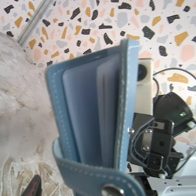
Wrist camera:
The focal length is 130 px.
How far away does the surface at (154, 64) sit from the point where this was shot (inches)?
Around 26.2 in.
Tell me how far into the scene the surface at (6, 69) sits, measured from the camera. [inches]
Around 15.7 in.
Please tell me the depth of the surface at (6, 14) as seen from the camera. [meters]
Around 0.525 m.
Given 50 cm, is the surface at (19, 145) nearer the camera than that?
Yes.
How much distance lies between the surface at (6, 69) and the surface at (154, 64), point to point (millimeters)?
Around 615 mm.
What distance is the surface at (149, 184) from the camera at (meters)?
Around 0.338 m.
